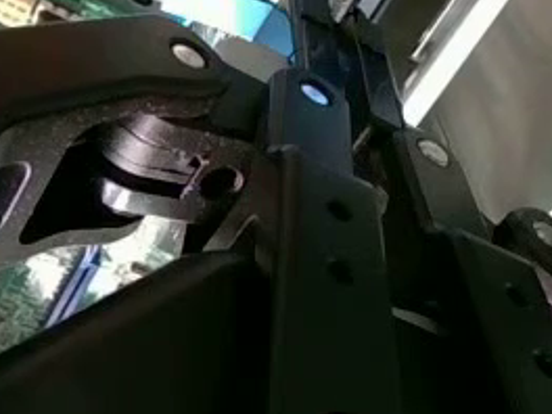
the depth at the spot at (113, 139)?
roughly 10.7 cm
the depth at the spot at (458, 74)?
roughly 31.6 cm
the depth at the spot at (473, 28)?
roughly 17.8 cm
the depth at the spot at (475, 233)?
roughly 11.4 cm
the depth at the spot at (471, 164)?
roughly 28.4 cm
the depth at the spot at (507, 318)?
roughly 9.2 cm
